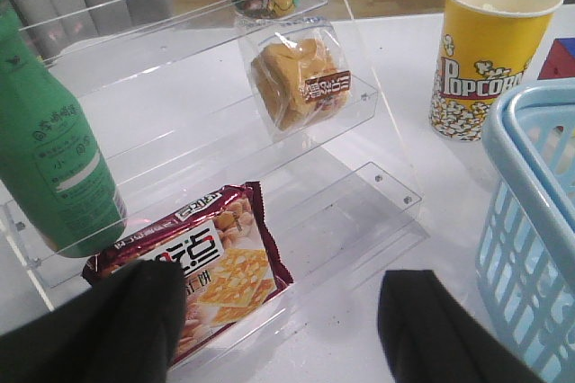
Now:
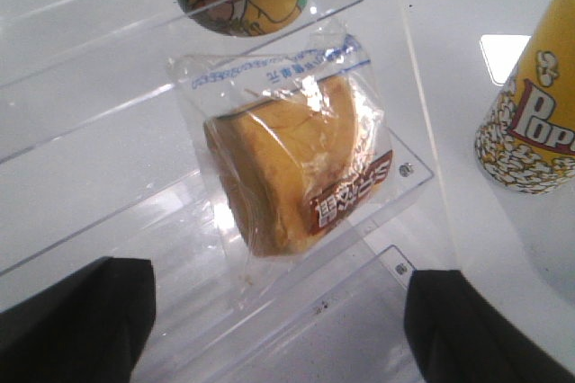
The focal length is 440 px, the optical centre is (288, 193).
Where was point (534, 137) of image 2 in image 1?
[455, 92]
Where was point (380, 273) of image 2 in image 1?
[364, 188]
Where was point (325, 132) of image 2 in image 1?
[311, 54]
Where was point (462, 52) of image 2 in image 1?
[418, 70]
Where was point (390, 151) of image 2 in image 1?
[348, 71]
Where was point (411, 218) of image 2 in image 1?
[387, 159]
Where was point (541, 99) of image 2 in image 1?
[451, 65]
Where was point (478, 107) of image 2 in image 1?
[430, 98]
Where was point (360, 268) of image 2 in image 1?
[353, 187]
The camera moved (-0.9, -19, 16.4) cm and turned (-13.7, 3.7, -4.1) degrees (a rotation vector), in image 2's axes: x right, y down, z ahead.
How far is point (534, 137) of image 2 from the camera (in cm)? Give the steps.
Match in image 1: (455, 92)
Lens distortion: small
With the camera's turn undone = (455, 92) rotated by (13.7, -3.7, 4.1) degrees = (447, -11)
Parallax in y = -11 - 137 = -148 px
Pixels from centre = -11 - 193 = -204 px
Depth = (focal length * move down - pixels from centre * move ahead) / parallax = (440 * (-19) - (-204) * 16.4) / (-148) = (-8360 - (-3345.6)) / (-148) = -5014.4 / (-148) = 33.9 cm
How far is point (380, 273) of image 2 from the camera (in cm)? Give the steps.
Match in image 1: (364, 188)
Lens distortion: small
With the camera's turn undone = (364, 188) rotated by (13.7, -3.7, 4.1) degrees = (341, 86)
Parallax in y = 86 - 273 = -187 px
Pixels from centre = 86 - 193 = -107 px
Depth = (focal length * move down - pixels from centre * move ahead) / parallax = (440 * (-19) - (-107) * 16.4) / (-187) = (-8360 - (-1754.8)) / (-187) = -6605.2 / (-187) = 35.3 cm
